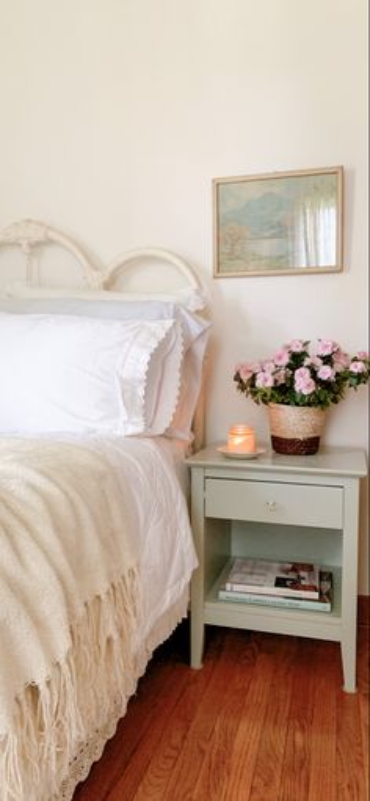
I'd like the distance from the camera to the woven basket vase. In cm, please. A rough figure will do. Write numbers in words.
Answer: Two hundred forty-seven centimetres.
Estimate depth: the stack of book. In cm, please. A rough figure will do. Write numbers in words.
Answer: Two hundred forty-six centimetres.
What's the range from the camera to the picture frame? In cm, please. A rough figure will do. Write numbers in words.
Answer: Two hundred sixty-nine centimetres.
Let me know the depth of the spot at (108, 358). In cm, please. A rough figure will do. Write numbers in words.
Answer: Two hundred twenty-two centimetres.
